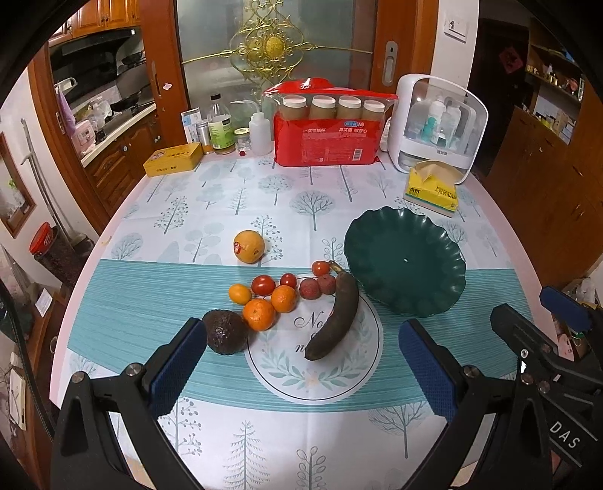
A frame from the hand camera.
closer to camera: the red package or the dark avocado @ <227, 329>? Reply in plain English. It's the dark avocado.
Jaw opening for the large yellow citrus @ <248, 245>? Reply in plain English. 0.050 m, roughly.
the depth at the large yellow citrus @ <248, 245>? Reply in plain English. 0.356 m.
